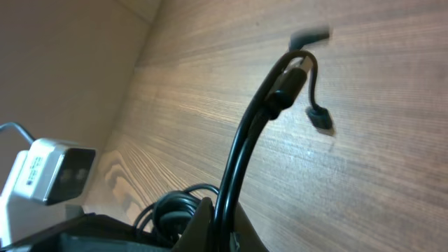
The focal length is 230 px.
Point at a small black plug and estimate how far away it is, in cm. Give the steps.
Position in the image: (319, 116)
Opposite edges: (309, 118), (330, 118)
Span in pixels = 330 − 309 = 21 px
True span ≈ 2.3 cm
Depth = focal length × true span / span in pixels = 230 × 2.3 / 21 = 25.2 cm
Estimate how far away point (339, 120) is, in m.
0.24
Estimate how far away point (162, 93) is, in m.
0.57
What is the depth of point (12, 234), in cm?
15.2
